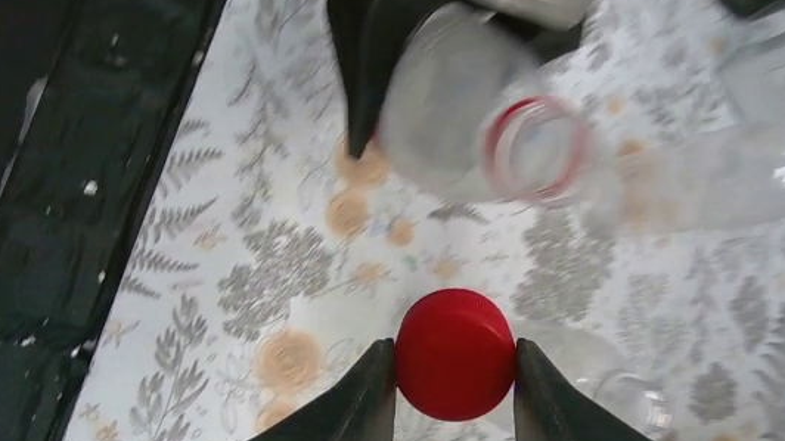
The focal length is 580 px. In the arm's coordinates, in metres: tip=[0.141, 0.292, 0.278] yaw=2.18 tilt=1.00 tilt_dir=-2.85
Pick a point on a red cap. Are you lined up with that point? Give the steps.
Red cap: at (453, 339)
Going straight down, the gripper lands at: (456, 353)
Gap right in the picture ≈ -0.005 m
Gap up in the picture ≈ 0.003 m
Picture right, in the arm's axes = (cos(yaw), sin(yaw)) = (cos(2.18), sin(2.18)) = (-0.572, 0.820)
Picture up, in the arm's axes = (-sin(yaw), cos(yaw)) = (-0.820, -0.572)
Move = gap right · picture right + gap up · picture up = -0.005 · (-0.572, 0.820) + 0.003 · (-0.820, -0.572) = (0.000, -0.006) m
Target = tip + move = (0.141, 0.292) + (0.000, -0.006) = (0.141, 0.286) m
Distance to move = √(0.000² + (-0.006)²) = 0.006 m
Lined up (within 0.02 m)? 0.006 < 0.02, so yes
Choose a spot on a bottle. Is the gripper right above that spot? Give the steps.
Bottle: at (472, 129)
Going straight down, the gripper lands at: (456, 353)
Gap right in the picture ≈ 0.017 m
Gap up in the picture ≈ 0.068 m
Picture right, in the arm's axes = (cos(yaw), sin(yaw)) = (cos(2.18), sin(2.18)) = (-0.572, 0.820)
Picture up, in the arm's axes = (-sin(yaw), cos(yaw)) = (-0.820, -0.572)
Move = gap right · picture right + gap up · picture up = 0.017 · (-0.572, 0.820) + 0.068 · (-0.820, -0.572) = (-0.065, -0.025) m
Target = tip + move = (0.141, 0.292) + (-0.065, -0.025) = (0.076, 0.267) m
Distance to move = √((-0.065)² + (-0.025)²) = 0.070 m
Lined up (within 0.02 m)? 0.070 ≥ 0.02, so no
